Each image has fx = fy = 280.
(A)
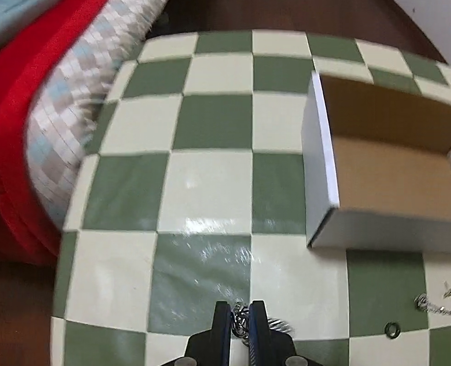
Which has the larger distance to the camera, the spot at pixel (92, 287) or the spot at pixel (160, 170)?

the spot at pixel (160, 170)

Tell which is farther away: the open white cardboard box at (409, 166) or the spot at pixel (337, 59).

the spot at pixel (337, 59)

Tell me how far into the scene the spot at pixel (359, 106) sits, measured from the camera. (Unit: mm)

217 millimetres

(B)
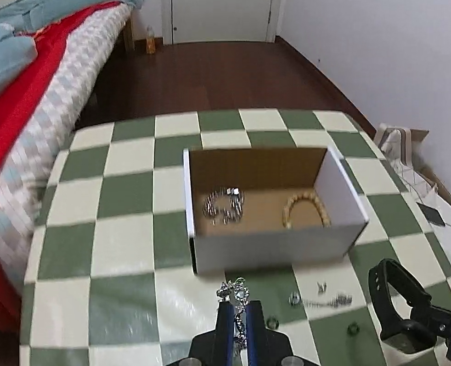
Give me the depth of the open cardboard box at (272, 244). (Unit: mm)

255 millimetres

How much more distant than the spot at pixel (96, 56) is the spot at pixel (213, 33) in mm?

1267 millimetres

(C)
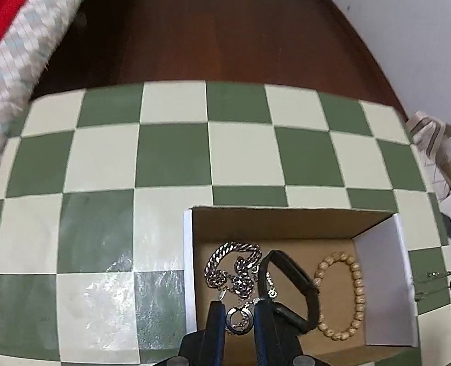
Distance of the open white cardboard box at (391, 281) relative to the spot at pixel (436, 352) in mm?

156 millimetres

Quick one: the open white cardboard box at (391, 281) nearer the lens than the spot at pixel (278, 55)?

yep

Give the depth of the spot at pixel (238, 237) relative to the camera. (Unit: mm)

236 millimetres

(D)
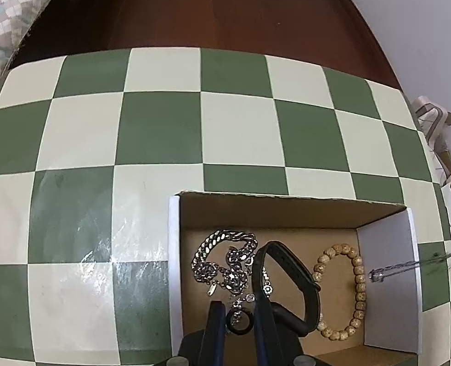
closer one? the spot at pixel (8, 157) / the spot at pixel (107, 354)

the spot at pixel (107, 354)

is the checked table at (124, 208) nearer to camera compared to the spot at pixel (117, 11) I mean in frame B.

yep

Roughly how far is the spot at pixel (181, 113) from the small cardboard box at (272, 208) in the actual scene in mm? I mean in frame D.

126 millimetres

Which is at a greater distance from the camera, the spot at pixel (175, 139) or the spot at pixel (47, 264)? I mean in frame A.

the spot at pixel (47, 264)

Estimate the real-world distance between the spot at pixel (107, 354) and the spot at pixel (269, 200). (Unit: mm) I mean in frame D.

158 millimetres

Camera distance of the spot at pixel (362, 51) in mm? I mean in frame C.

1187 millimetres

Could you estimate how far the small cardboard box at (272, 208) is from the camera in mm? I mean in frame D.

178 millimetres

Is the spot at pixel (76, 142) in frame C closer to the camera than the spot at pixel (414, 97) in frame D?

yep

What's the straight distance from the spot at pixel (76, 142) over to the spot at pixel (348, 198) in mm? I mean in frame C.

299 millimetres

